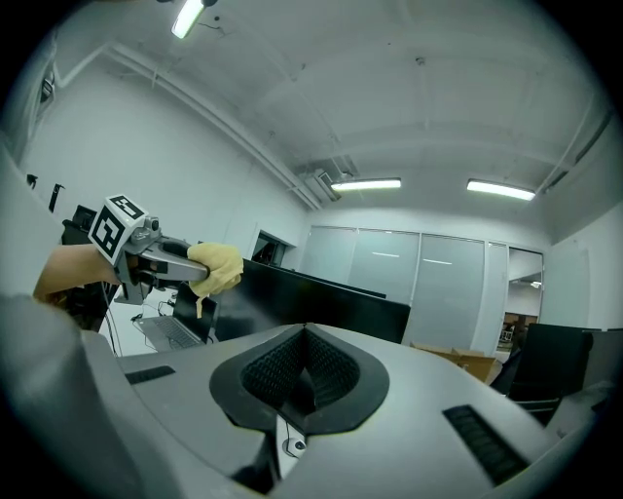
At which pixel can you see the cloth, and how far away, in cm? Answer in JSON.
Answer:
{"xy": [218, 268], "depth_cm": 21.4}

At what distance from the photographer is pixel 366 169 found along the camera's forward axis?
2919 millimetres

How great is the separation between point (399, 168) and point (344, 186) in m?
1.391

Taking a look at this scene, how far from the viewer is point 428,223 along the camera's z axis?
2.227m

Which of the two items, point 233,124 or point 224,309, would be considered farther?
point 233,124

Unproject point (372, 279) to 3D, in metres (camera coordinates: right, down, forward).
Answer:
(1.141, 0.535, 2.557)

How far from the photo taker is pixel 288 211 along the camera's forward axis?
3.307 m

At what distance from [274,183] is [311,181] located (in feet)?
2.562

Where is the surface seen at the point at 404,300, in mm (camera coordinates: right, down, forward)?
(1588, 852, 2161)

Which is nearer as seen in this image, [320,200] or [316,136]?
[316,136]

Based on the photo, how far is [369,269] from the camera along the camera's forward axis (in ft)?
8.627

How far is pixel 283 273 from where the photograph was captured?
13.94 inches

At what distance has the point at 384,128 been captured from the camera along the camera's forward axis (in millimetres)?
1833

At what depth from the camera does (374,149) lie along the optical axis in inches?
83.91

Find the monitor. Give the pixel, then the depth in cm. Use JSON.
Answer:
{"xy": [321, 303], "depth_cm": 27.4}

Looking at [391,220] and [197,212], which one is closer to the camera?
[197,212]

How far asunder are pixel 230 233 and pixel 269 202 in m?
1.026

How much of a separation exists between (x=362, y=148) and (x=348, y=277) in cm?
239.6

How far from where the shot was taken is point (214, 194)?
1.964m
